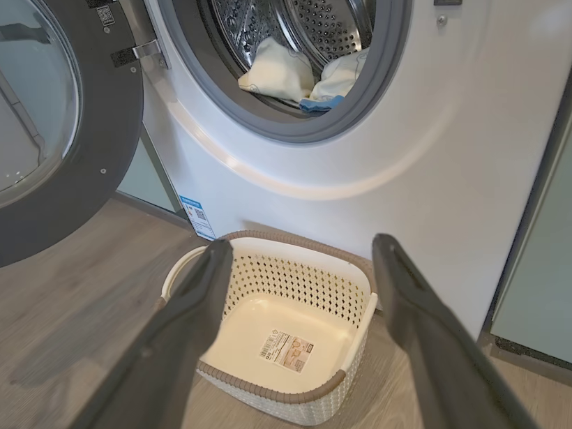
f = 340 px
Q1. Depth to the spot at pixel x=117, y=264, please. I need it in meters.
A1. ~0.845 meters

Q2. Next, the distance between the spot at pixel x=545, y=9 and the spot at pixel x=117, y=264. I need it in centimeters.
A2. ~89.9 centimeters

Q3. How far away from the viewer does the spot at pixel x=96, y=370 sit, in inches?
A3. ~25.0 inches

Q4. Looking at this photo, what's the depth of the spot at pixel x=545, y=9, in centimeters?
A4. ~21.5 centimeters

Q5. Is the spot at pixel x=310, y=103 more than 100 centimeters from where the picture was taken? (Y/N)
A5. N

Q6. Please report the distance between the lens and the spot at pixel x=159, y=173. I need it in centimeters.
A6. ~73.5 centimeters

